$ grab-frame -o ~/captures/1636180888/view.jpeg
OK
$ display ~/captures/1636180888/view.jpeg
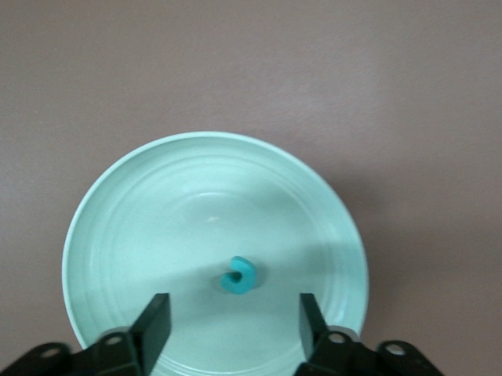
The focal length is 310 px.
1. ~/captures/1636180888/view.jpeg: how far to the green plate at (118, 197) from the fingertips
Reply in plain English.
The green plate at (118, 197) lies roughly 105 mm from the fingertips.
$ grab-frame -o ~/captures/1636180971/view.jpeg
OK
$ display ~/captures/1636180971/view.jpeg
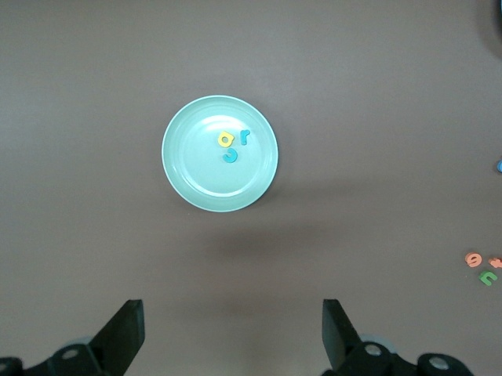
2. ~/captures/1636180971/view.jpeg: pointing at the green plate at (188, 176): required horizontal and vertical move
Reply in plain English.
The gripper is lined up with the green plate at (188, 176) once it moves 104 mm to the left and 55 mm up.
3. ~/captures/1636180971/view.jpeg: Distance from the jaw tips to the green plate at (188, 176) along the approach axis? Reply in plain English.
Looking down the gripper's axis, the fingertips are behind the green plate at (188, 176) by 376 mm.
